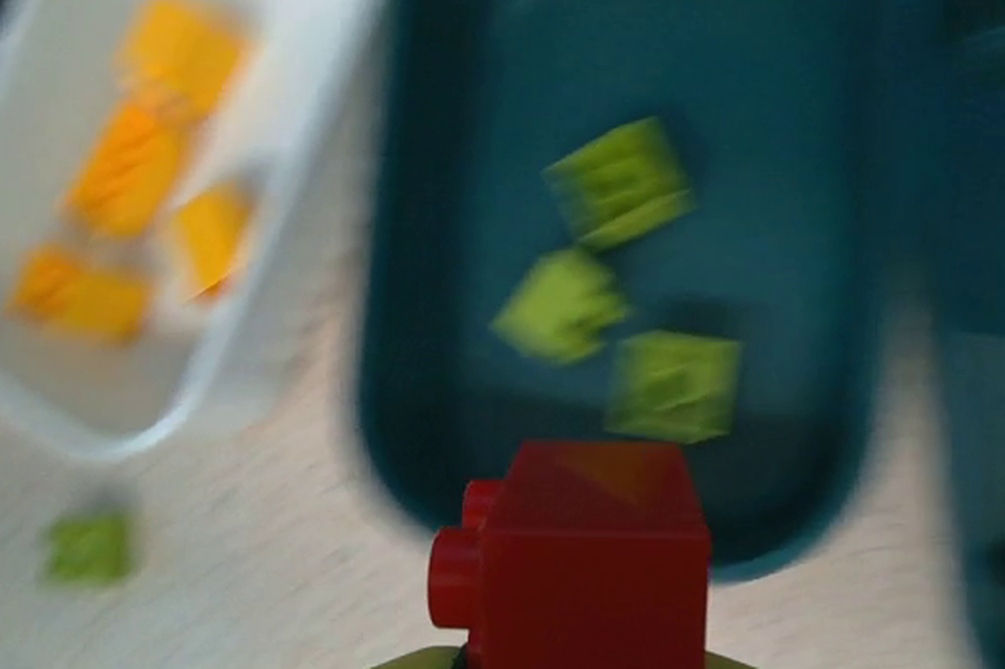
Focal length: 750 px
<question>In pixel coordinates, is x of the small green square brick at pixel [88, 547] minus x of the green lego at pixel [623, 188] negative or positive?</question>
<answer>Negative</answer>
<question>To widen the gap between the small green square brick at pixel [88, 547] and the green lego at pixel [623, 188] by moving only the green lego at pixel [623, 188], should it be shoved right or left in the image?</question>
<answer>Right</answer>
